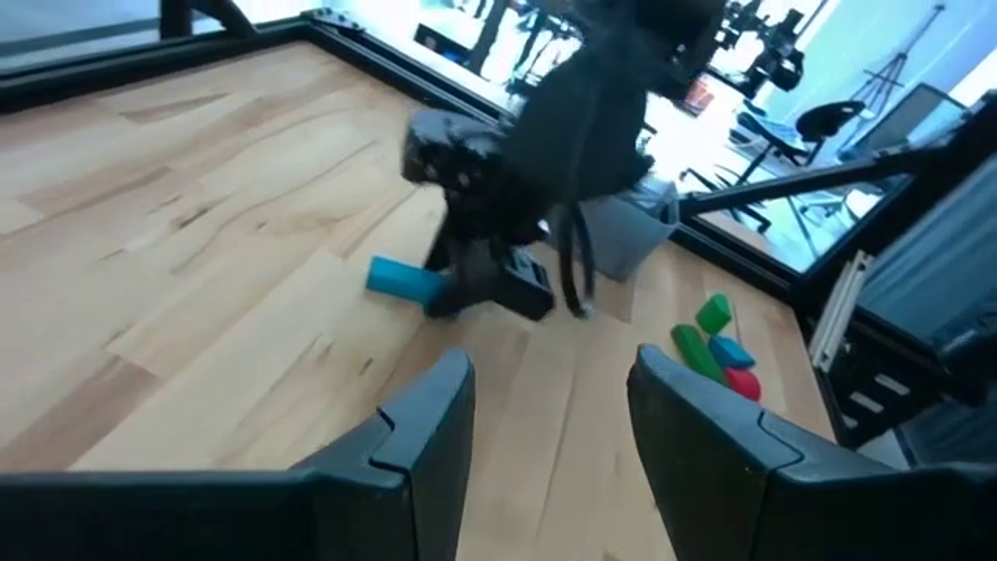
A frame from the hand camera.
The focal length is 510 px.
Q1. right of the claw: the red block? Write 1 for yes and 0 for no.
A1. 1

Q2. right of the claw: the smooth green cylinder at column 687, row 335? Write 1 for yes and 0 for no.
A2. 1

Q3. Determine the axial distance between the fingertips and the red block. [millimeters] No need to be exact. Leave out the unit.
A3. 312

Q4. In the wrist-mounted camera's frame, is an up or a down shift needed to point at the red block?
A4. down

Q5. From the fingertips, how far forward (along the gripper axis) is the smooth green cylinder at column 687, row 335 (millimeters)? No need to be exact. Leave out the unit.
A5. 342

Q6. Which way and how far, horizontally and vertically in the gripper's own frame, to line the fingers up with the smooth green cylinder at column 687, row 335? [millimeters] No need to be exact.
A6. 166 right, 155 down

